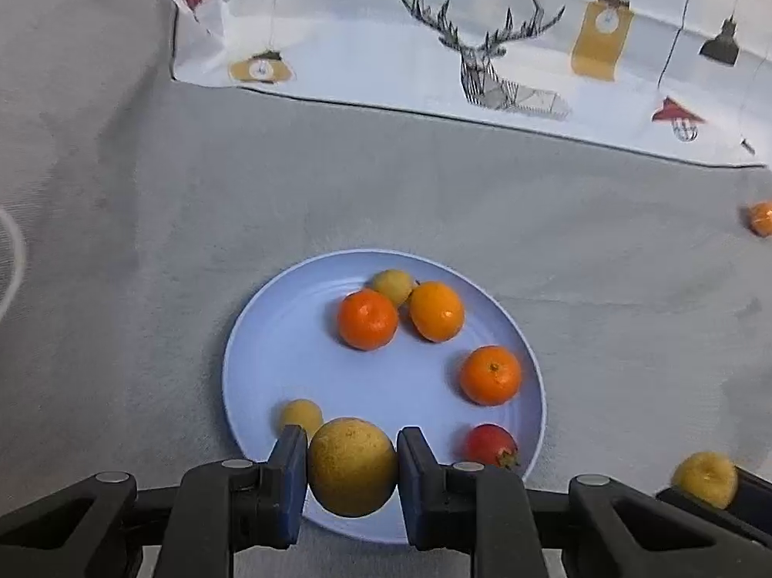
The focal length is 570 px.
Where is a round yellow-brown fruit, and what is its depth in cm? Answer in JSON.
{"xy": [707, 476], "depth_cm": 16.7}
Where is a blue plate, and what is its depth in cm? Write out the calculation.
Position in the image: (287, 351)
Edges: (225, 350), (538, 367)
Size in the image = sqrt((538 - 225)**2 + (367 - 350)**2) = 313 px
True size ~ 19.5 cm
Distance = focal length * true size / size in the image = 570 * 19.5 / 313 = 35.5 cm
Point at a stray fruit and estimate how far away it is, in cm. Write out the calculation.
Position in the image: (364, 316)
Edges: (339, 306), (393, 333)
Size in the image = sqrt((393 - 339)**2 + (333 - 306)**2) = 60 px
True size ~ 3.8 cm
Distance = focal length * true size / size in the image = 570 * 3.8 / 60 = 36.1 cm
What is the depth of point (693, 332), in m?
0.419
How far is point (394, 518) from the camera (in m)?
0.301
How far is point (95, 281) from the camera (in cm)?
32.3
